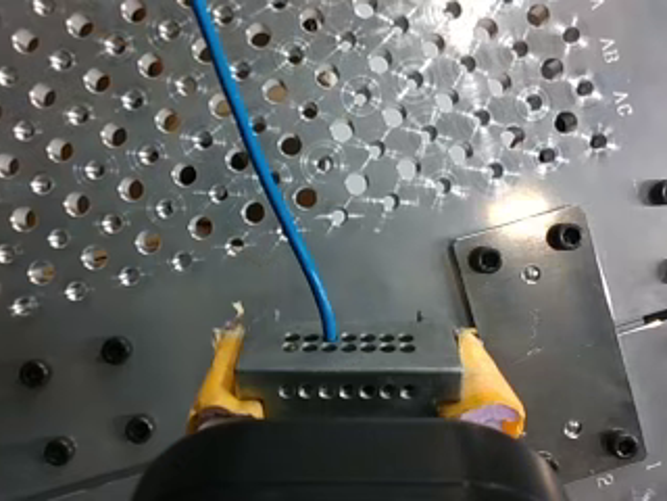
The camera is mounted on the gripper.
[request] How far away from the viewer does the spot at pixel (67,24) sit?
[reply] Approx. 22.7 centimetres
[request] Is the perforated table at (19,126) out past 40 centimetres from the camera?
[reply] No
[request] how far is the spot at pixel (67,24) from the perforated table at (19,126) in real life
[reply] Approx. 4.0 centimetres
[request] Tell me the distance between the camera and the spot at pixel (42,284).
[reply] Approx. 23.0 centimetres
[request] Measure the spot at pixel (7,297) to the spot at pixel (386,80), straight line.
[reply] Approx. 15.9 centimetres
